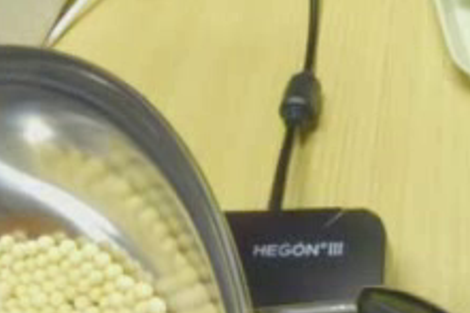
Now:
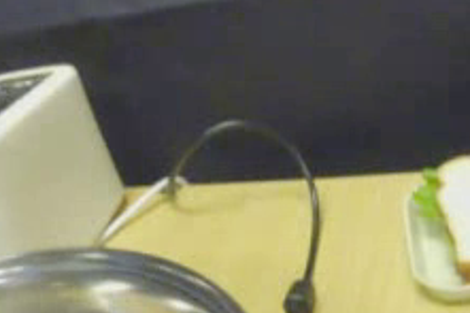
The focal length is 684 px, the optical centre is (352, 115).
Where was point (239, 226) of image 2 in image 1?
[217, 6]
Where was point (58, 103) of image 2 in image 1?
out of view
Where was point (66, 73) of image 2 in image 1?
out of view
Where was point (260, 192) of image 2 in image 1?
out of view
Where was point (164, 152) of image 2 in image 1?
out of view
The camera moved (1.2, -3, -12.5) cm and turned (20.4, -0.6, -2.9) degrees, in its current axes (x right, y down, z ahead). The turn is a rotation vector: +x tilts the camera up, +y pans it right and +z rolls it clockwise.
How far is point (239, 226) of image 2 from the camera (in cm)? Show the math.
Match in image 1: (217, 6)
Lens distortion: too large to triangulate
Depth by eye ≈ 60.2 cm
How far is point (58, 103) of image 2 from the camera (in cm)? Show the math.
Match in image 1: out of view, so can't triangulate
Depth by eye ≈ 55.7 cm
